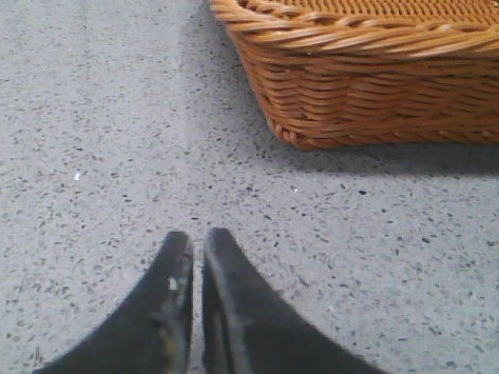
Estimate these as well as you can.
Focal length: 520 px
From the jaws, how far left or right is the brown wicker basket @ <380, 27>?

Right 2.4 in.

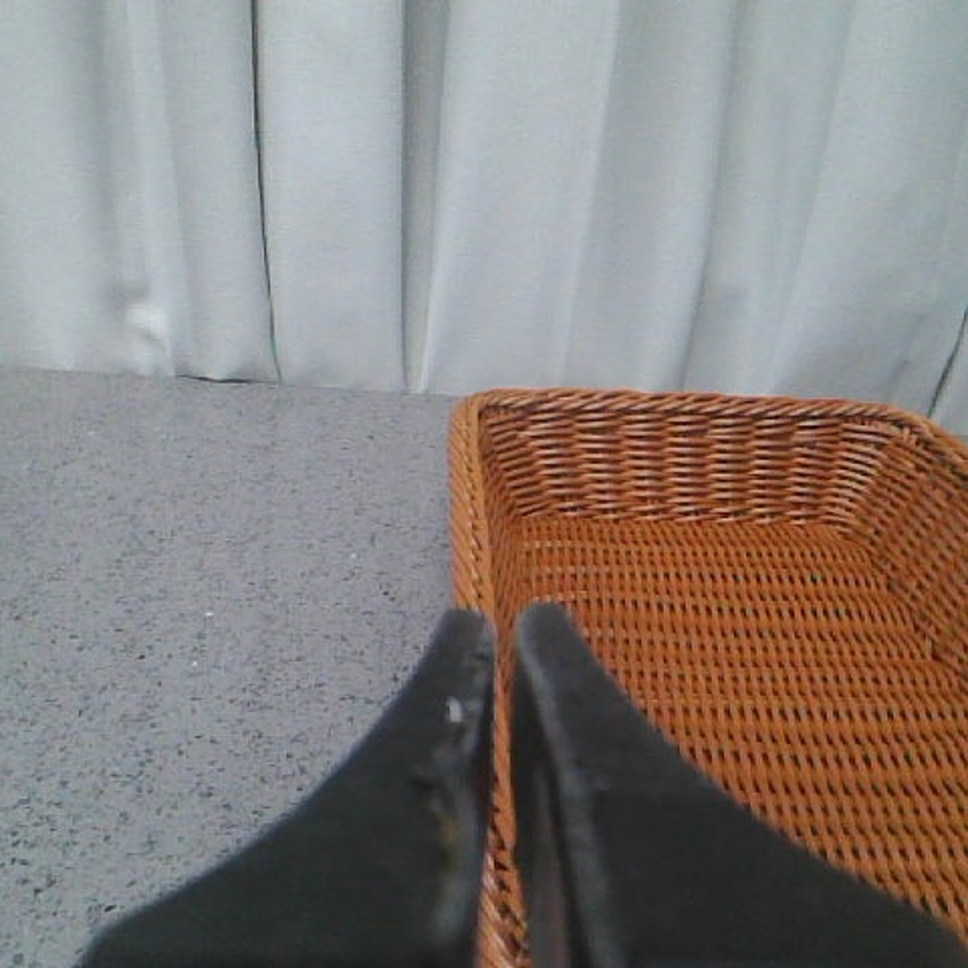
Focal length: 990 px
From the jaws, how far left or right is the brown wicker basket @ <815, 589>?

Right 5.8 in.

